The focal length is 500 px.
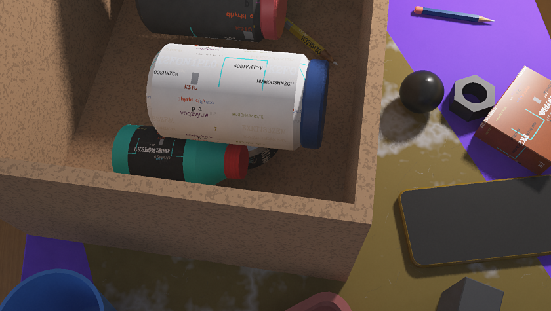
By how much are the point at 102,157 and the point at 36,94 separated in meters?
0.090

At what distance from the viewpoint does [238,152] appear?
412 mm

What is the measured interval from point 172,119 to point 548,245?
0.339 meters

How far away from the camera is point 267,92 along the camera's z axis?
13.83 inches

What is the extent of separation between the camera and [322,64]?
1.191ft

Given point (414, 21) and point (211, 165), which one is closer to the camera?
point (211, 165)

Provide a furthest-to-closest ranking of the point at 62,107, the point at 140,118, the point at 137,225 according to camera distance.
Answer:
1. the point at 140,118
2. the point at 62,107
3. the point at 137,225

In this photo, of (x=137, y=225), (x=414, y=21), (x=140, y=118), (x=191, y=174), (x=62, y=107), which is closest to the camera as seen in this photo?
(x=137, y=225)

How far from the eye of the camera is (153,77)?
36.2cm

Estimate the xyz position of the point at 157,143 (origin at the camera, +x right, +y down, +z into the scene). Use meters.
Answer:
(-0.099, -0.010, 0.416)

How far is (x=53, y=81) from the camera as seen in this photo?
45.9 cm

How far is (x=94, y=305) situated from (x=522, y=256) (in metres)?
0.376

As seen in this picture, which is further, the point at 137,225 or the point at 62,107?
the point at 62,107

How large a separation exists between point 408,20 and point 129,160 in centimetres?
34.5

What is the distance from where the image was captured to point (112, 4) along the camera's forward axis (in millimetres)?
556

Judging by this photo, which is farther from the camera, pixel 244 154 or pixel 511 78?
pixel 511 78

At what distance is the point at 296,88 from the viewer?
349mm

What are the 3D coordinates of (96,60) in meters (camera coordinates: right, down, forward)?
(-0.194, -0.103, 0.536)

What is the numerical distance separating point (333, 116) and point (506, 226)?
0.625 ft

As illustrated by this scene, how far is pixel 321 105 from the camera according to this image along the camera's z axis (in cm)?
35.0

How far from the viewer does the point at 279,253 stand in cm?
38.0

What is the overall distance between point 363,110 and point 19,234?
1.122 m

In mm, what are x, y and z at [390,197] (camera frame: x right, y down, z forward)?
(109, 40, 468)
